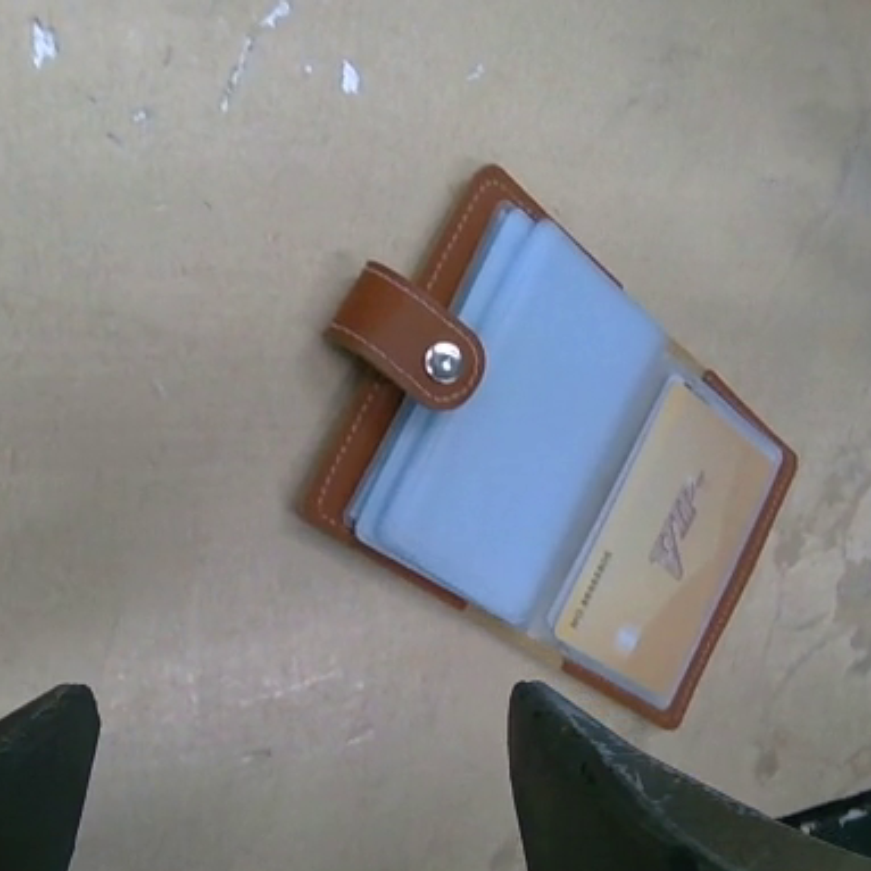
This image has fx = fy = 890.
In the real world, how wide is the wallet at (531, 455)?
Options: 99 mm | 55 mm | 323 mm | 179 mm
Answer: 99 mm
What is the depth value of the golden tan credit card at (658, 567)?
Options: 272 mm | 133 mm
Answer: 272 mm
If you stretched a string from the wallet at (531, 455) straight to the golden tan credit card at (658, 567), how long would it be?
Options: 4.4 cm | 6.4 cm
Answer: 6.4 cm
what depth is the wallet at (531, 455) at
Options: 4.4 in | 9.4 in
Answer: 9.4 in
